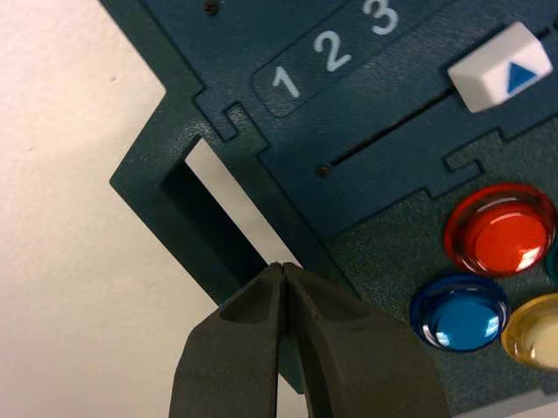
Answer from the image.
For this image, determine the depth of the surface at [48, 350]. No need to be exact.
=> 281 mm.
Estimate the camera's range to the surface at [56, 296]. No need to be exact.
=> 259 mm.
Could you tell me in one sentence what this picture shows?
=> A dark gripper is held over a dark board with a white slider knob, the numbers 1, 2 and 3, a rectangular opening, and shiny red, blue and yellow round pieces, all on a pale surface.
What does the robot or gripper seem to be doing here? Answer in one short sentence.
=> The gripper seems to be positioned over a dark board with controls on it, perhaps about to interact with it.
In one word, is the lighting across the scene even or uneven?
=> Uneven
